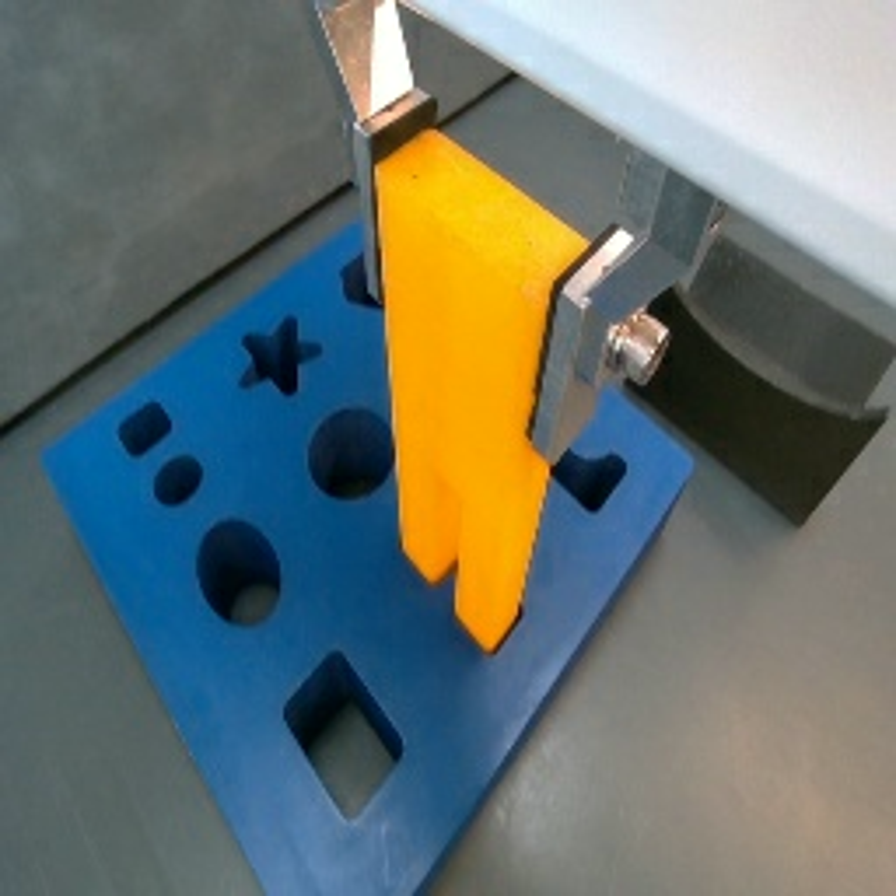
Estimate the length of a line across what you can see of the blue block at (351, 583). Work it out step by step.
Real size ≈ 23.4 cm
Edges: (96, 418), (539, 705)
Size in the image = √((539 − 96)² + (705 − 418)²) = 528 px
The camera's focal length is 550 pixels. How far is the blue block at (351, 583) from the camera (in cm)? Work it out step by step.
Distance = focal length × real size / size in the image = 550 × 23.4 / 528 = 24.4 cm
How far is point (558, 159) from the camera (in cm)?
47.3
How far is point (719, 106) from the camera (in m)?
0.07
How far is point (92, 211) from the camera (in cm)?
34.8
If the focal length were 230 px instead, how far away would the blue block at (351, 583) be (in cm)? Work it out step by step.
Distance = focal length × real size / size in the image = 230 × 23.4 / 528 = 10.2 cm
